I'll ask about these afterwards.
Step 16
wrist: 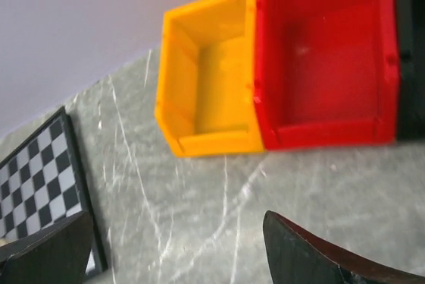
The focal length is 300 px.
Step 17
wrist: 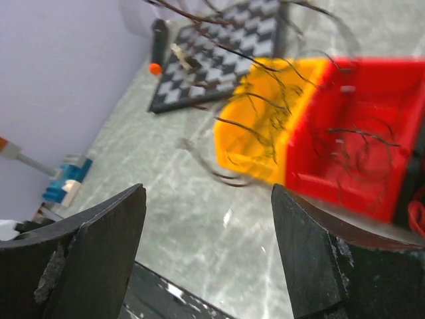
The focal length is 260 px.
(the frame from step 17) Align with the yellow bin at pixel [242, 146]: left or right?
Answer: right
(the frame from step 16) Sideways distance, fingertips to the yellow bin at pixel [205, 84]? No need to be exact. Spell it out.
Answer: right by three centimetres
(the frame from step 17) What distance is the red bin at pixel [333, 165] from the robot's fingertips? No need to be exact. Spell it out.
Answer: twenty-six centimetres
